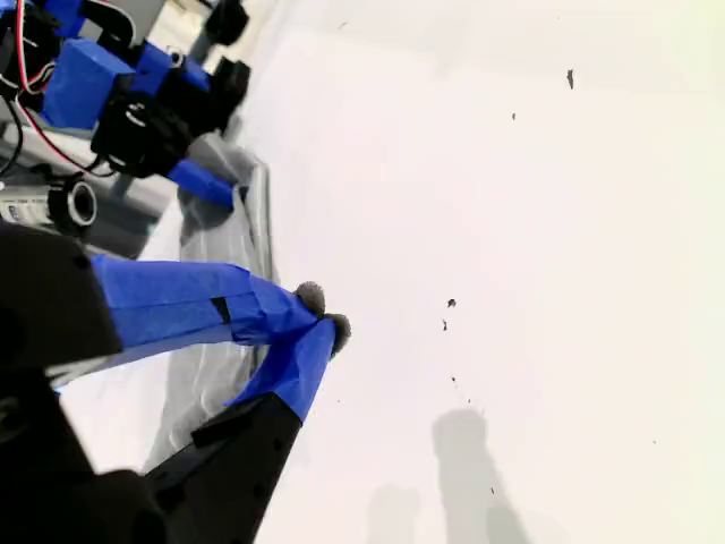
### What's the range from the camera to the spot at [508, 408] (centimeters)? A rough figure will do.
13 cm

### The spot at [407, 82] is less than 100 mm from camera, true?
no

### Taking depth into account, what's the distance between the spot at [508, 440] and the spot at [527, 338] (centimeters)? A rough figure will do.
3 cm

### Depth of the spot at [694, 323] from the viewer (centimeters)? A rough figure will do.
11 cm

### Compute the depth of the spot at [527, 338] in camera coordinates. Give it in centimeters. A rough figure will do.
14 cm

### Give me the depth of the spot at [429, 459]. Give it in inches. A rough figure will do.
6 in

